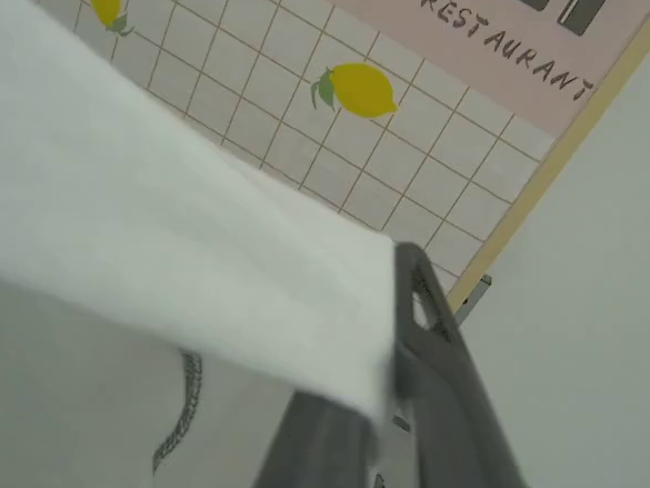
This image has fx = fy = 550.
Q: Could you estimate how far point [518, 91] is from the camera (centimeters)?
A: approx. 47.5 centimeters
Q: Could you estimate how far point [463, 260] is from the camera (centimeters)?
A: approx. 56.1 centimeters
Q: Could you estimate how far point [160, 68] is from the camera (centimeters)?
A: approx. 56.7 centimeters
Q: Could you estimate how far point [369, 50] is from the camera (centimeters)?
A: approx. 49.8 centimeters
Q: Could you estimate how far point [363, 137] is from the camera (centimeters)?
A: approx. 53.4 centimeters
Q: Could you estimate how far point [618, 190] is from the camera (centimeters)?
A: approx. 64.9 centimeters
